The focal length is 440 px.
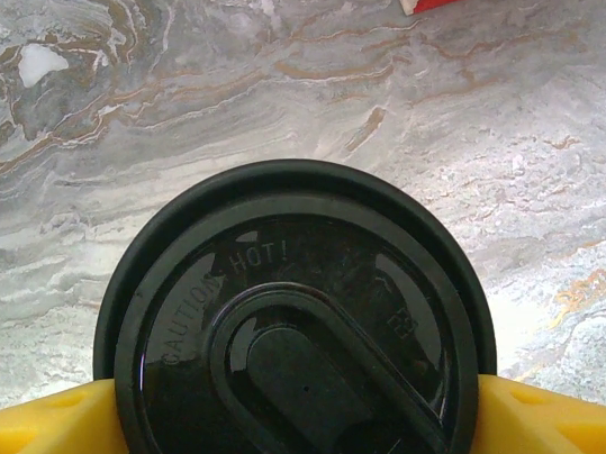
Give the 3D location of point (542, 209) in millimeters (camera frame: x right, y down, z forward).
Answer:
(108, -8, 202)

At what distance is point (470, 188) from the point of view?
0.201m

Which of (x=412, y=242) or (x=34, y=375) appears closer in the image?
(x=412, y=242)

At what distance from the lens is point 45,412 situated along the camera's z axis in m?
0.073

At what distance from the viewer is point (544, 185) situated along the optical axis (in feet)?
0.665

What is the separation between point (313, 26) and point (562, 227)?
14.5 cm

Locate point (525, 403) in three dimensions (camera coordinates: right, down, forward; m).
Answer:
(0.039, 0.031, 0.077)

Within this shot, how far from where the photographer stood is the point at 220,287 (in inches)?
3.36

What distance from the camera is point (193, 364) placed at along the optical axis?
8.4 cm

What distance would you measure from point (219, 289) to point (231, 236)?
0.035 ft

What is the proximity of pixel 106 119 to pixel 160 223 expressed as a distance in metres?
0.127

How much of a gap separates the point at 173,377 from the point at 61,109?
0.158 metres

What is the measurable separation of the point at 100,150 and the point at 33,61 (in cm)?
5.0

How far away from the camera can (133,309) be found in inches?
3.34

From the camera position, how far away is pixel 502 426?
7.6 centimetres

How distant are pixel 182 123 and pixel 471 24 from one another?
0.454ft

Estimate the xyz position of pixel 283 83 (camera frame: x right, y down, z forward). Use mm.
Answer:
(-9, -64, 198)

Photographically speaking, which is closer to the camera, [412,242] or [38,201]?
[412,242]

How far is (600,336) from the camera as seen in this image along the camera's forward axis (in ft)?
0.659

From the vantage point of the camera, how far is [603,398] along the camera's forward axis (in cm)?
20.0

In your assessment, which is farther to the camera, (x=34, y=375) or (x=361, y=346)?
(x=34, y=375)
